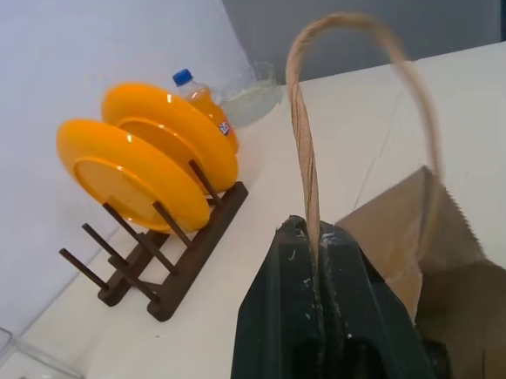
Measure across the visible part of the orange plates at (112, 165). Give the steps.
Actual span ≈ 18.0 cm
Endpoints: (57, 130), (204, 224)
Span in pixels = √((204 - 57)² + (224 - 130)²) = 174 px
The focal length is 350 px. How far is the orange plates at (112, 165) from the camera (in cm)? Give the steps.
Depth = focal length × actual span / span in pixels = 350 × 18.0 / 174 = 36.2 cm
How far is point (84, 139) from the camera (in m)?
0.330
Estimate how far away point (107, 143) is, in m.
0.326
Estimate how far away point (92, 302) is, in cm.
45.3
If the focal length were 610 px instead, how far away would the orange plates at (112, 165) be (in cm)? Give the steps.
Depth = focal length × actual span / span in pixels = 610 × 18.0 / 174 = 63.1 cm
